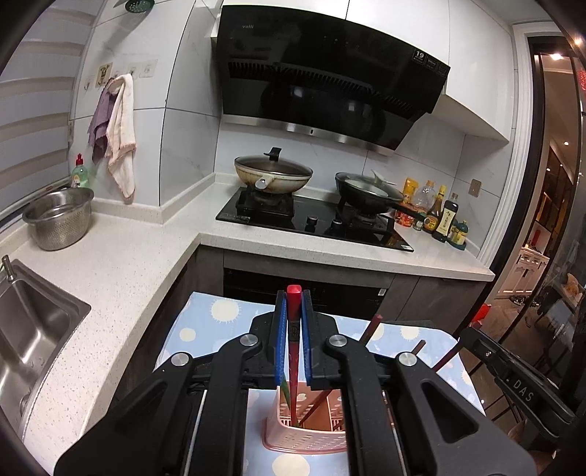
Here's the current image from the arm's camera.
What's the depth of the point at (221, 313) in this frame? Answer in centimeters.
44.2 centimeters
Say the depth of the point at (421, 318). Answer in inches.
34.0 inches
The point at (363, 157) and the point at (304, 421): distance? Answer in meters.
1.170 meters
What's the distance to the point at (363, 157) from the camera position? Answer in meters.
1.117 meters
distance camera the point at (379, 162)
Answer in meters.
1.128 meters
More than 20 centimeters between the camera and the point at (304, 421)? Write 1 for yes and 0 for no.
1
